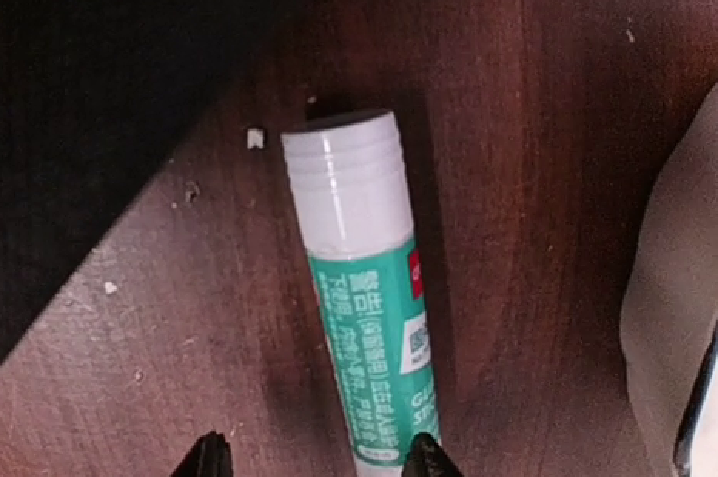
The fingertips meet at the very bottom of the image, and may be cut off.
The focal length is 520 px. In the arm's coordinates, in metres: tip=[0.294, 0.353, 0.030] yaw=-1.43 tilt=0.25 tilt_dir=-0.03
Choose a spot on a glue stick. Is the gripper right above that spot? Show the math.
Glue stick: at (364, 306)
Spot straight below the gripper: (311, 405)
Gap right in the image ≈ 0.009 m
Gap up in the image ≈ 0.033 m
Image right, in the arm's axes = (cos(yaw), sin(yaw)) = (cos(-1.43), sin(-1.43)) = (0.140, -0.990)
Image up, in the arm's axes = (-sin(yaw), cos(yaw)) = (0.990, 0.140)
Move = gap right · image right + gap up · image up = 0.009 · (0.140, -0.990) + 0.033 · (0.990, 0.140) = (0.034, -0.004) m
Goal = tip + move = (0.294, 0.353) + (0.034, -0.004) = (0.328, 0.349) m
Distance to move = √(0.034² + (-0.004)²) = 0.034 m
Lined up (within 0.02 m)? 0.034 ≥ 0.02, so no
